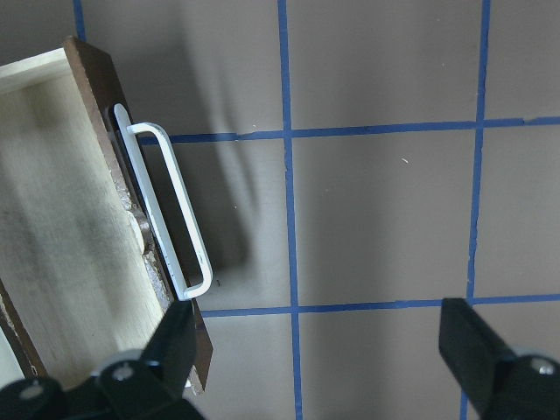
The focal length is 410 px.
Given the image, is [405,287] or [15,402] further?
[405,287]

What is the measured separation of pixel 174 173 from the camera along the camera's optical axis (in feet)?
1.18

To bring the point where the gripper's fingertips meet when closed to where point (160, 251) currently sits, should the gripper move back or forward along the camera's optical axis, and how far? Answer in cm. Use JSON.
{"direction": "forward", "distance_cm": 20.1}

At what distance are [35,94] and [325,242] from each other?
1.161 feet

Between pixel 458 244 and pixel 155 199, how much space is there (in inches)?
15.11

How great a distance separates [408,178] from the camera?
1.688ft

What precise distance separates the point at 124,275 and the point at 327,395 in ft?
1.13

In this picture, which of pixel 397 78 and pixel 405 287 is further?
pixel 405 287

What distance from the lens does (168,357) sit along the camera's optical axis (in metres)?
0.11

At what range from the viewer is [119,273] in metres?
0.41

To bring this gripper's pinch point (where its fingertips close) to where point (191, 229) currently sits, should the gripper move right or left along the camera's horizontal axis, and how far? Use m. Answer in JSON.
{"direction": "left", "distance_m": 0.097}

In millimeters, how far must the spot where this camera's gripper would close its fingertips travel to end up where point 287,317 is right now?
410

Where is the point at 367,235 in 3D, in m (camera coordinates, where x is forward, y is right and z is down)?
(0.530, 0.103, 0.035)

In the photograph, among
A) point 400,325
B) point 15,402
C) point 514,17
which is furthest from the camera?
point 400,325

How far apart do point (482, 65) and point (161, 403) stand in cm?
52.1

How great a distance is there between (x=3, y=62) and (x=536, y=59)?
630 millimetres

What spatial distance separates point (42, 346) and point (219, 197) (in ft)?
0.82

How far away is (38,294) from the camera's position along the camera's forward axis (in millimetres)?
413

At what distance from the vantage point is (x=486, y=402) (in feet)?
0.34

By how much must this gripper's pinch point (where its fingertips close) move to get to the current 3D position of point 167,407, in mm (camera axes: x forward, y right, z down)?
(-78, -35, 1)

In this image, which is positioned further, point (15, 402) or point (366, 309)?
point (366, 309)

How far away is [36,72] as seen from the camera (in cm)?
34.2

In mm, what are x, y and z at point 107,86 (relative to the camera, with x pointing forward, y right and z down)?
(348, -153, -104)

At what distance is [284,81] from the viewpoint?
1.597 ft

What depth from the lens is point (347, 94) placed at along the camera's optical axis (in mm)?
491

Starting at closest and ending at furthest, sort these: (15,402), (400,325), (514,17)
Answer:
(15,402)
(514,17)
(400,325)

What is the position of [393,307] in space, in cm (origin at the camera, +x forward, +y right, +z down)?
(55.4, 14.4, 13.4)
